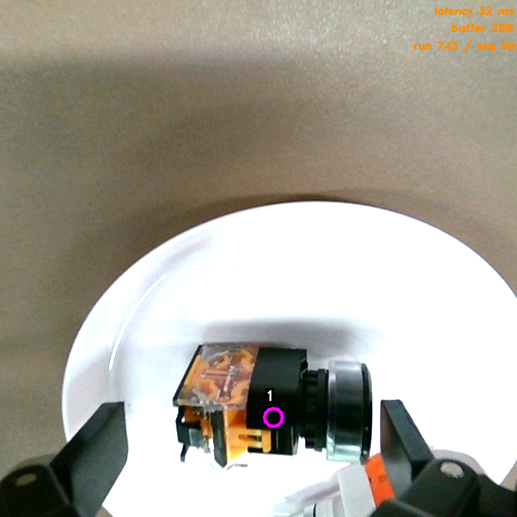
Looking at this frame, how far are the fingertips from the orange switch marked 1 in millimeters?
21 millimetres
